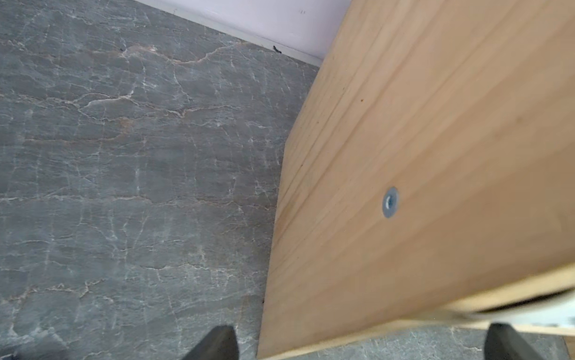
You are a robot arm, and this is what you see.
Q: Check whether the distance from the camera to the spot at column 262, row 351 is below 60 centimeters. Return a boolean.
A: true
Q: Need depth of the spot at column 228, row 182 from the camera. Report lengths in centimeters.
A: about 32.7 centimeters
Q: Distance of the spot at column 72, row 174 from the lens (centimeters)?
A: about 29.7 centimeters
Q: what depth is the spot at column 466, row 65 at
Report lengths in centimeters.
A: about 8.2 centimeters
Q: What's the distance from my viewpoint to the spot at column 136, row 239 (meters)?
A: about 0.286 meters
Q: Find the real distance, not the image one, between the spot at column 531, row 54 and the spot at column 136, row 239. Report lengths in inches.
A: about 11.5 inches
